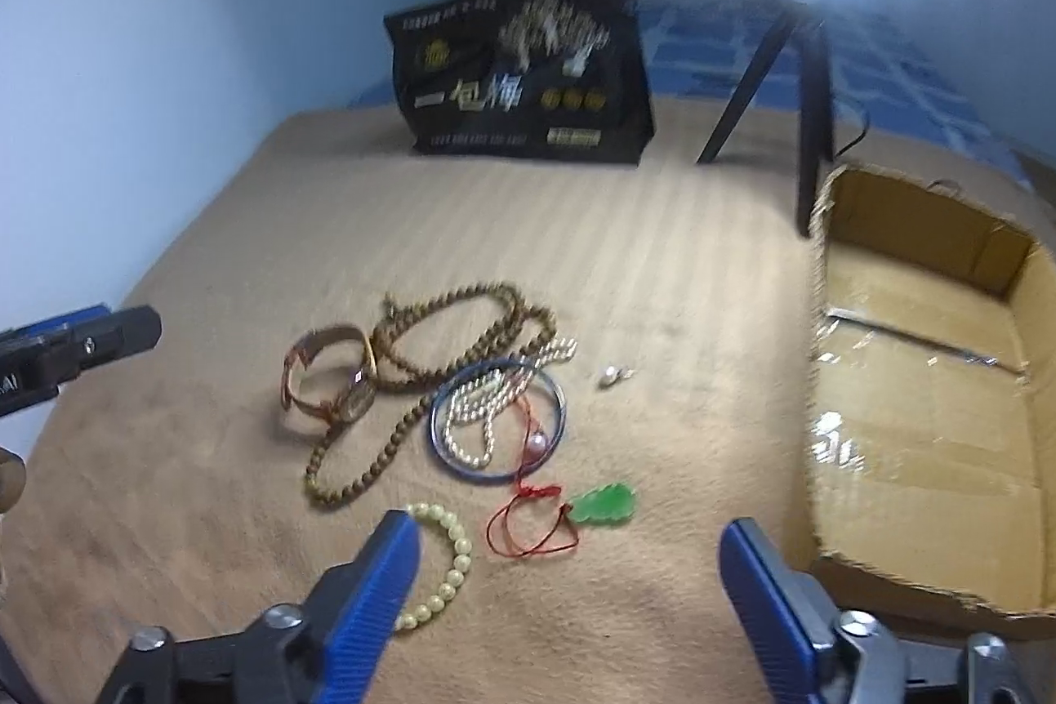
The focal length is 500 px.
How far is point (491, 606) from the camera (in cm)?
20.3
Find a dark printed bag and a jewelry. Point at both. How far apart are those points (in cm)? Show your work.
Dark printed bag: at (538, 72), depth ≈ 37.1 cm
Jewelry: at (470, 374), depth ≈ 27.6 cm
Offset across the image ≈ 26.4 cm
Depth offset = 37.1 − 27.6 = 9.5 cm
Distance = √(offset across the image² + depth offset²) = √(26.4² + 9.5²) = 28.1 cm
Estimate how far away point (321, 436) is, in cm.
26.9
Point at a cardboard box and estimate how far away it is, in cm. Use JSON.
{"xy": [964, 463], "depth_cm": 20.0}
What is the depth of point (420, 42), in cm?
37.4
